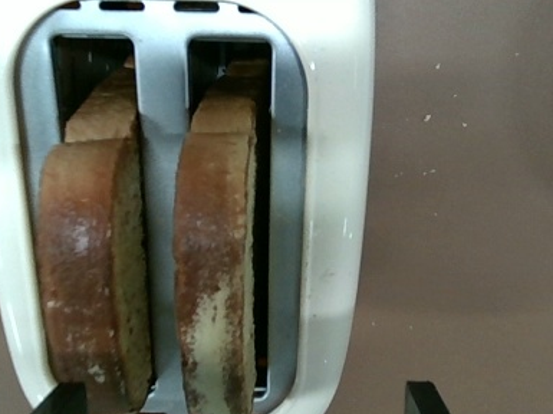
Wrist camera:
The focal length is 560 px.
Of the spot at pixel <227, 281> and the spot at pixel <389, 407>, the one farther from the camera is the spot at pixel <389, 407>.
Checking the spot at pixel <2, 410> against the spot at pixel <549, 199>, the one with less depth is the spot at pixel <549, 199>.
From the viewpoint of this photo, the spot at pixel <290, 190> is 178 mm away.
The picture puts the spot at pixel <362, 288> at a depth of 372 mm.
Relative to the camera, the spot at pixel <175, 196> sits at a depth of 147 mm.
